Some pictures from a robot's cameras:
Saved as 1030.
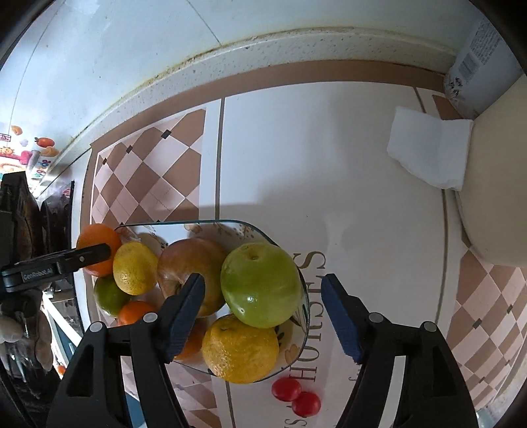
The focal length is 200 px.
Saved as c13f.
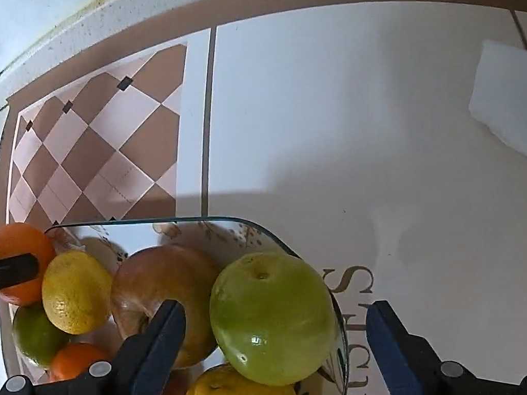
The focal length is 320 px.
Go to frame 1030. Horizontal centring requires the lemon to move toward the right.
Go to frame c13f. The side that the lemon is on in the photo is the left.
